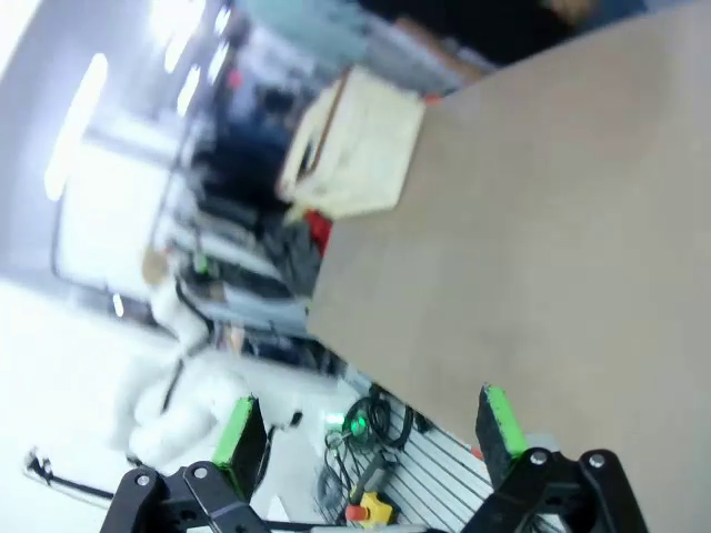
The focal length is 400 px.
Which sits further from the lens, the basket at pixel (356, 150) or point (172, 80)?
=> It's point (172, 80).
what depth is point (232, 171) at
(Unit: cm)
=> That's 190.7 cm.
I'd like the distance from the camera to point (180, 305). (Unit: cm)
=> About 103.1 cm.
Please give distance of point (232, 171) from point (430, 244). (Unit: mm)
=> Roughly 1482 mm.
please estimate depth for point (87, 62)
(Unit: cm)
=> I'd estimate 204.5 cm.
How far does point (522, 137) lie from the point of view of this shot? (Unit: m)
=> I'd say 0.560 m.
